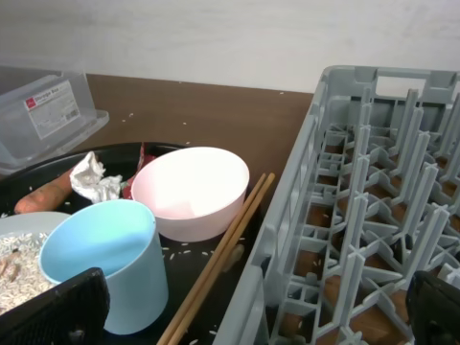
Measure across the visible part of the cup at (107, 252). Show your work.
Actual size ≈ 10.1 cm
Endpoints: (68, 218), (166, 303)
Apparent size = √((166 − 68)² + (303 − 218)²) = 130 px
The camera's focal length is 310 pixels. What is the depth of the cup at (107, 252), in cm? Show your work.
Depth = focal length × actual size ÷ apparent size = 310 × 10.1 ÷ 130 = 24.1 cm
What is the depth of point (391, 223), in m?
0.308
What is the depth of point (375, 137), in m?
0.432
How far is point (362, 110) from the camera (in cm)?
34.8
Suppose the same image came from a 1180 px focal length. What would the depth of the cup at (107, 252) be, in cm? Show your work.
Depth = focal length × actual size ÷ apparent size = 1180 × 10.1 ÷ 130 = 91.7 cm
